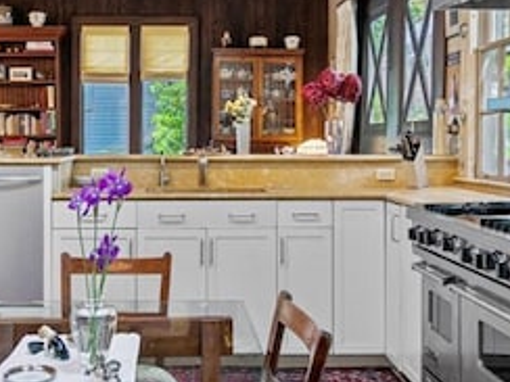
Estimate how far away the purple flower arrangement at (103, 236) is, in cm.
174.4
